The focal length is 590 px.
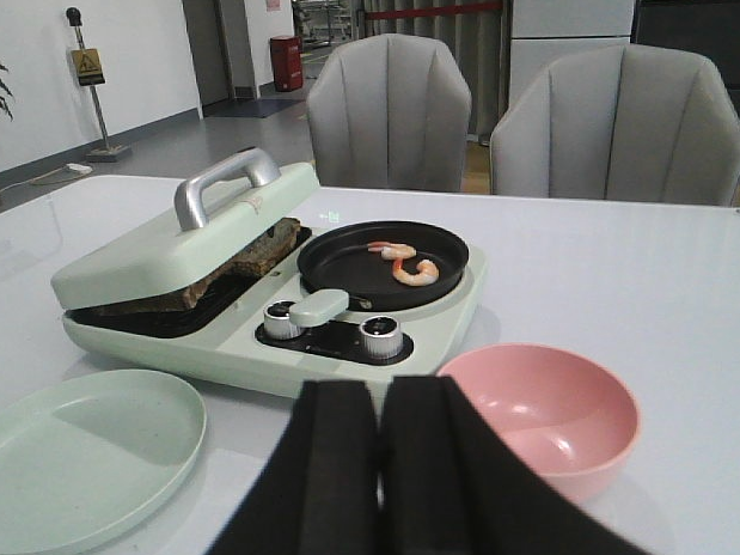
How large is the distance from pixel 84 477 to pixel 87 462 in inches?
0.68

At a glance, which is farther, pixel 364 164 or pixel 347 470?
pixel 364 164

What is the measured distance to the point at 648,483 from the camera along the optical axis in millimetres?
402

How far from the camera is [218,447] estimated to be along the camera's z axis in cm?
45.0

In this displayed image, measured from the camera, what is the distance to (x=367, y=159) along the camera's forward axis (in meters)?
1.845

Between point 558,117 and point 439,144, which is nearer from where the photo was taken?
point 558,117

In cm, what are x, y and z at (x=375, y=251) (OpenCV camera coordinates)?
(0.6, -2.7, 62.1)

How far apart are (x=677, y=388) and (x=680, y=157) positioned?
836 millimetres

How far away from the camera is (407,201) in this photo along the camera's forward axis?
0.921 m

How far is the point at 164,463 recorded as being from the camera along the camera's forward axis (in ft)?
1.416

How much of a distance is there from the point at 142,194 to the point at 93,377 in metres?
0.591

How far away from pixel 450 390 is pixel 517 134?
1228 mm

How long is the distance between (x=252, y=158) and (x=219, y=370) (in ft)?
0.672

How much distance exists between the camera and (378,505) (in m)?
0.083

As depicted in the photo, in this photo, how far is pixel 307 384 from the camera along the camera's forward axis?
10.9 centimetres

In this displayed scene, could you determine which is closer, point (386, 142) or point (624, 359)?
point (624, 359)

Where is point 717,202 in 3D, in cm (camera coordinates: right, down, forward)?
(64.8, -14.0, 110.9)

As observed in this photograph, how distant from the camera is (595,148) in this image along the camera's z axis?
4.178ft

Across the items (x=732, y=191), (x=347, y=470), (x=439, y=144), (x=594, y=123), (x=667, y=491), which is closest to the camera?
(x=347, y=470)

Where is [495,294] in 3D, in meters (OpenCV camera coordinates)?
(0.137, 0.019, 0.644)

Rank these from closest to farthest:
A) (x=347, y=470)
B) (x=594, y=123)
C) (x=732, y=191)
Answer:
(x=347, y=470), (x=732, y=191), (x=594, y=123)

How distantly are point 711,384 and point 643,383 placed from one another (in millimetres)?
53

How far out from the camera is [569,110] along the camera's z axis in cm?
126.5
